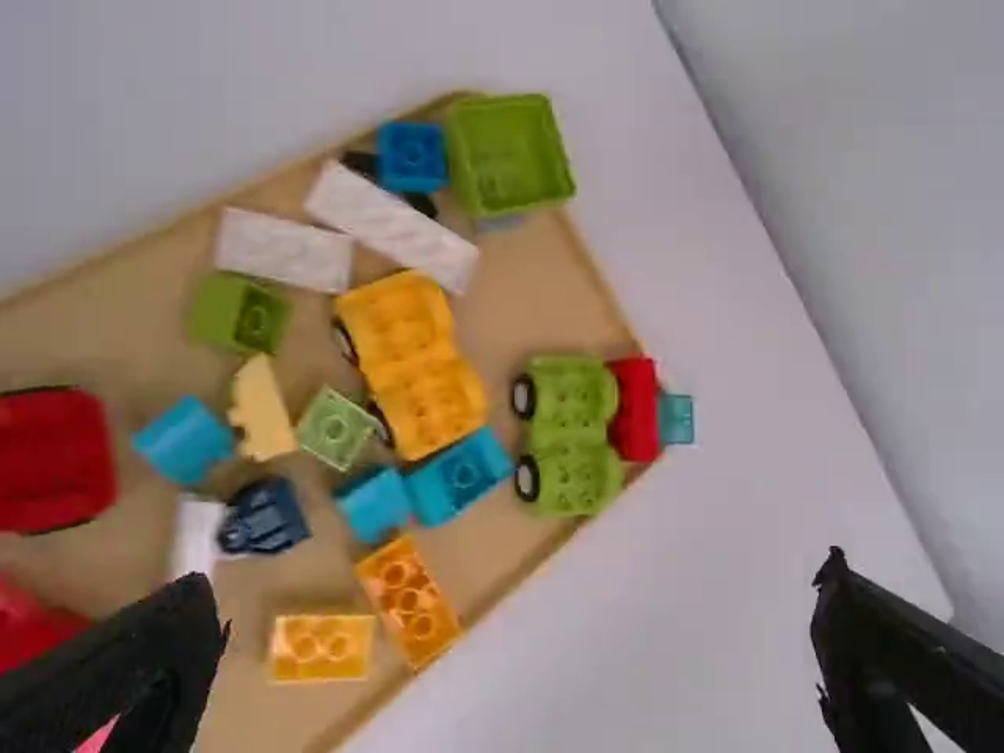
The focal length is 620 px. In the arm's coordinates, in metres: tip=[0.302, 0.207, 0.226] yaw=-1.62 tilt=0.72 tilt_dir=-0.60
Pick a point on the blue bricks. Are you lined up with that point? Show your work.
Blue bricks: pixel (458, 476)
Where the gripper would land if it went straight down: (316, 510)
Offset right in the picture ≈ 0.074 m
Offset up in the picture ≈ 0.018 m
Picture right, in the arm's axes = (cos(yaw), sin(yaw)) = (cos(-1.62), sin(-1.62)) = (-0.049, -0.999)
Picture up, in the arm's axes = (-sin(yaw), cos(yaw)) = (0.999, -0.049)
Move = offset right * picture right + offset up * picture up = 0.074 * (-0.049, -0.999) + 0.018 * (0.999, -0.049) = (0.014, -0.075) m
New position = tip + move = (0.302, 0.207) + (0.014, -0.075) = (0.316, 0.132) m
Length of the move = sqrt(0.014^2 + (-0.075)^2) = 0.076 m
Lined up (within 0.02 m)? 0.076 >= 0.02, so no
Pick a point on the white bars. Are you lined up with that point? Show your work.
White bars: pixel (389, 226)
Where the gripper would land if it went straight down: (316, 510)
Offset right in the picture ≈ 0.030 m
Offset up in the picture ≈ 0.156 m
Picture right, in the arm's axes = (cos(yaw), sin(yaw)) = (cos(-1.62), sin(-1.62)) = (-0.049, -0.999)
Picture up, in the arm's axes = (-sin(yaw), cos(yaw)) = (0.999, -0.049)
Move = offset right * picture right + offset up * picture up = 0.030 * (-0.049, -0.999) + 0.156 * (0.999, -0.049) = (0.154, -0.038) m
New position = tip + move = (0.302, 0.207) + (0.154, -0.038) = (0.456, 0.169) m
Length of the move = sqrt(0.154^2 + (-0.038)^2) = 0.159 m
Lined up (within 0.02 m)? 0.159 >= 0.02, so no
